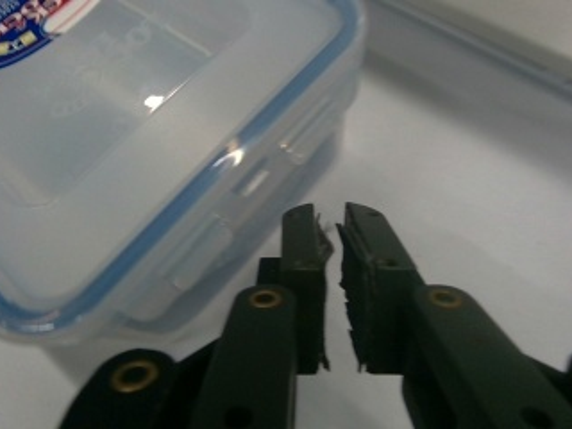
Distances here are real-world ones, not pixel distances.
(1) Distance of pixel (394, 33) relative to pixel (218, 392)?
Solution: around 18.9 cm
(2) Pixel (385, 31) is how far from the camera?
Solution: around 19.0 cm
(3) How much distance separates the camera from pixel (394, 33)?
Solution: around 18.9 cm
